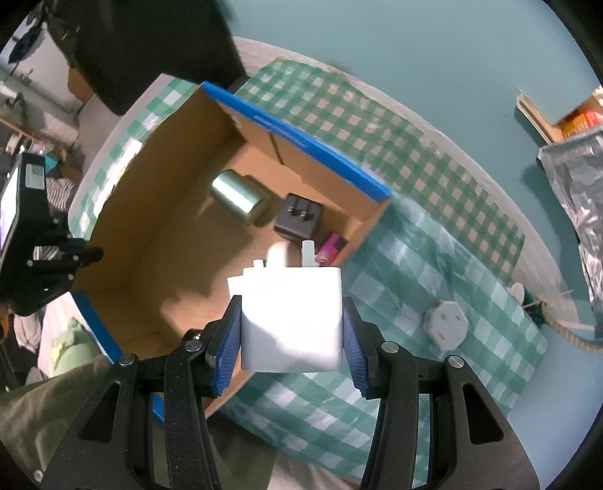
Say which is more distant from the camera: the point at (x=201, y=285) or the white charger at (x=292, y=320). point at (x=201, y=285)
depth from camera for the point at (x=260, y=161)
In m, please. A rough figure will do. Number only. 0.29
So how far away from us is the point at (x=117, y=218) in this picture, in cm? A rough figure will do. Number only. 22
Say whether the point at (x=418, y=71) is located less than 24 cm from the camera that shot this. No
